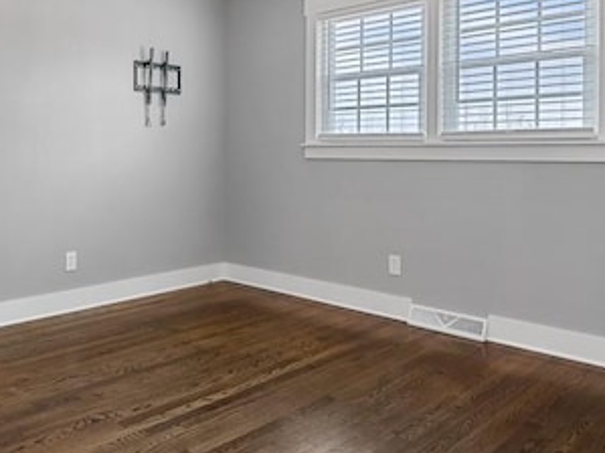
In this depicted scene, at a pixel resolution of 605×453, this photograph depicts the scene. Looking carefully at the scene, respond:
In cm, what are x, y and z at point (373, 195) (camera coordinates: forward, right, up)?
(438, 46, 24)

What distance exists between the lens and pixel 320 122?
4619 millimetres

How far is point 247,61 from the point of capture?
4.96 m

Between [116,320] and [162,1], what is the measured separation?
8.09 ft

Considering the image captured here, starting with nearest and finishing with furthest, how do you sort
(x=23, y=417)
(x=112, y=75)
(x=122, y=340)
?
(x=23, y=417), (x=122, y=340), (x=112, y=75)

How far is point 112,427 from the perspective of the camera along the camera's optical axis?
8.02ft

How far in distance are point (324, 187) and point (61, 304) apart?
82.0 inches

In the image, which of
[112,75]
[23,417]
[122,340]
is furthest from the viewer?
[112,75]

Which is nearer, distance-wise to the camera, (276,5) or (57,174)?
(57,174)

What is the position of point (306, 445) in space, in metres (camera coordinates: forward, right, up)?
(2.47, -0.01, -0.83)

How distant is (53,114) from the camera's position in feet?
12.5

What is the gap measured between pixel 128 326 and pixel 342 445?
5.97ft

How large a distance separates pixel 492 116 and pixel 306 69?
1.42 metres

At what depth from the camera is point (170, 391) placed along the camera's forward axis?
286 centimetres

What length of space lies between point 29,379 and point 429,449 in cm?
183

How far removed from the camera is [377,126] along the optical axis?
4366mm

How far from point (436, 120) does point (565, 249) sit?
105cm

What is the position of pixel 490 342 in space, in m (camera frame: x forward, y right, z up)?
(3.93, 1.05, -0.65)

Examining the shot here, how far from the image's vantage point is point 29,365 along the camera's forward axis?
3.04 metres

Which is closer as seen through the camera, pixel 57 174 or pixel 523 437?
pixel 523 437

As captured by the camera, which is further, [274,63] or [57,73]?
[274,63]

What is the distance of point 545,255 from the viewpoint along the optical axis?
148 inches

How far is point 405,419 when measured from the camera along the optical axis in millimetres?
2786
